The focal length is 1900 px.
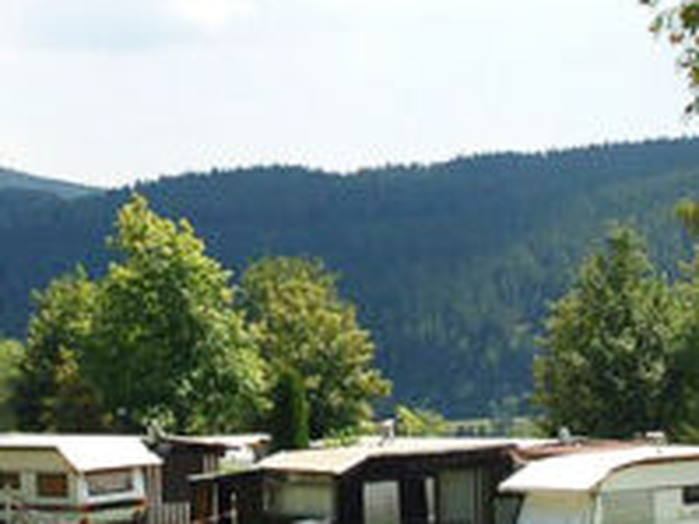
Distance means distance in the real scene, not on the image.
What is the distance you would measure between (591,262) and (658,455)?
39.3 meters

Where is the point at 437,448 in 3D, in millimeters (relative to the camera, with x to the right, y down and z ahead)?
(1891, 4070, 41821)

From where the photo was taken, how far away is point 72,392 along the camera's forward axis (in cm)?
7365

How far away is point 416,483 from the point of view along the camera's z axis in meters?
42.7

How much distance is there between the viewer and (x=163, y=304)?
65.8 metres

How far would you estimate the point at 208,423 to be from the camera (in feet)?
219

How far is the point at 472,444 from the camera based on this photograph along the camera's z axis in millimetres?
42123

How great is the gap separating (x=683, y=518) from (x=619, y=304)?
37787 mm

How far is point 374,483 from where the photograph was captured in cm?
4258

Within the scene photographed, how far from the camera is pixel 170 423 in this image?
65685 mm

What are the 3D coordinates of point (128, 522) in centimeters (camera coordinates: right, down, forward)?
(-573, 671, 4887)

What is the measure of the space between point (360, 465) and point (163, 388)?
24196 millimetres

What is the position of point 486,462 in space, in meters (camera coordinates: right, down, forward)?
(2.94, 4.34, 41.52)

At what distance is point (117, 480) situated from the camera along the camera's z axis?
4873 cm

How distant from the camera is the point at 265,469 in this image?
43.9m
